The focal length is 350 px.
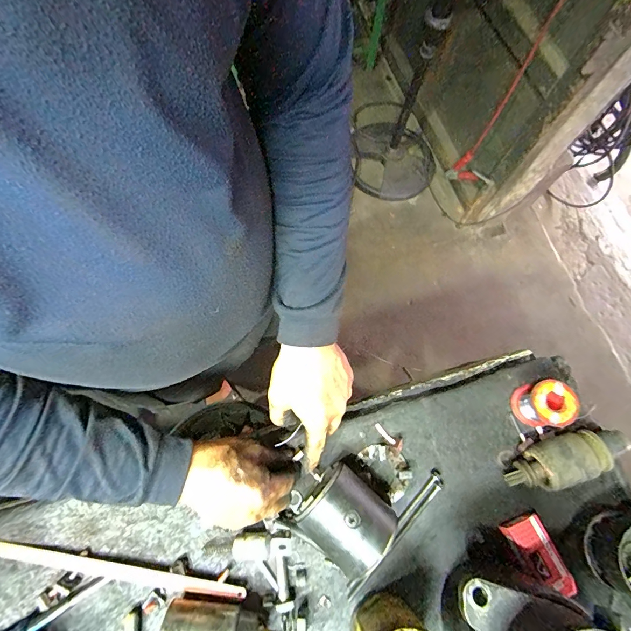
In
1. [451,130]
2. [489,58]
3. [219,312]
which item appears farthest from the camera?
[451,130]

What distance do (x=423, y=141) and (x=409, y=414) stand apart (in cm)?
128.4

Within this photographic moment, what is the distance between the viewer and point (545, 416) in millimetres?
412

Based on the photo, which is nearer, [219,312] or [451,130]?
[219,312]

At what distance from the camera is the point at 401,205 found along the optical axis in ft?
4.520

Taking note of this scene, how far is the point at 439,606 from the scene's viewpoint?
1.273ft

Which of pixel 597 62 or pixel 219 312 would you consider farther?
pixel 597 62

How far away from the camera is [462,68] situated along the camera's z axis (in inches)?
43.79

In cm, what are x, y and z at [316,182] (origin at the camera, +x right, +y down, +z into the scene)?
(0.1, -11.9, 31.6)

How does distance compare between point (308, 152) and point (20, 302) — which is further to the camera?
point (308, 152)

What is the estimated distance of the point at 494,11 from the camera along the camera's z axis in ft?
3.063

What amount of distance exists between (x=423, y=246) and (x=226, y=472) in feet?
3.971

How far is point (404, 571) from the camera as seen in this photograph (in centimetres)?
40.4

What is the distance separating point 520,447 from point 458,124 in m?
1.170

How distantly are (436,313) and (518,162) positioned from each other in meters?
0.542

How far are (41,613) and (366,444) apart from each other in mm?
387

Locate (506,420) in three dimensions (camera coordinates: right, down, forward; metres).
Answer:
(0.252, 0.138, 0.462)

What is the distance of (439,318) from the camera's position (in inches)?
51.17

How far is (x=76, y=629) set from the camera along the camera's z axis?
0.370 m

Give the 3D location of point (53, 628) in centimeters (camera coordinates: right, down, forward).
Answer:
(-27.5, 32.9, 36.9)

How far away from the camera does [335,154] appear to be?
0.994 feet

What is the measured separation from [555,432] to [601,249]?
150.3cm

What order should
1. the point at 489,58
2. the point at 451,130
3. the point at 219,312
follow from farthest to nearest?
the point at 451,130
the point at 489,58
the point at 219,312
